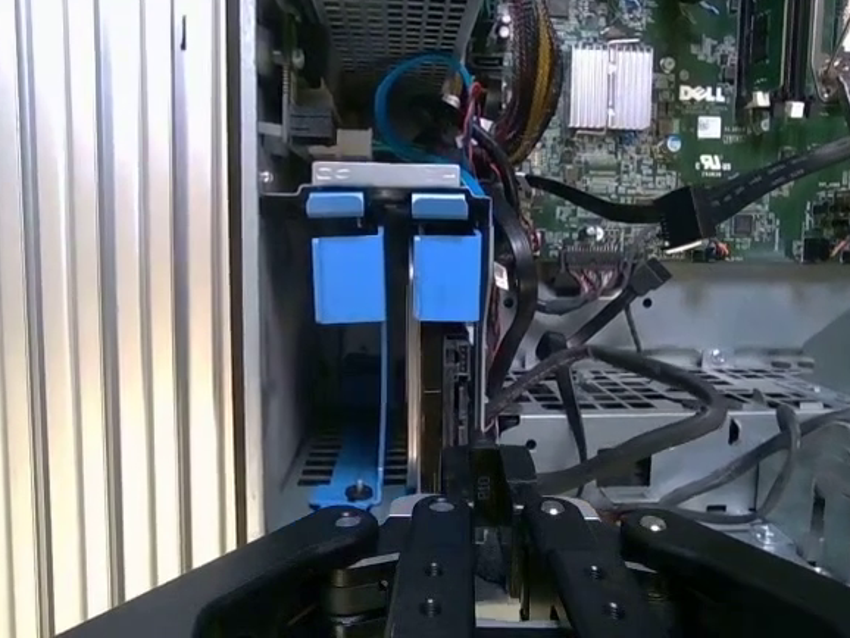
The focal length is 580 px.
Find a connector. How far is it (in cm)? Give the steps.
Pixel: (687, 215)
Edge pixels: (679, 188), (692, 247)
Apparent size = √((692 − 679)² + (247 − 188)²) = 60 px
Actual size ≈ 1.5 cm
Distance from the camera = focal length × actual size / apparent size = 580 × 1.5 / 60 = 14.5 cm
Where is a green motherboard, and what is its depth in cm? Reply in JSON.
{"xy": [733, 49], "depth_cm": 31.3}
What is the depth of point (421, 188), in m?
0.175
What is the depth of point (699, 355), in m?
0.342
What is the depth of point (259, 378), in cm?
16.4
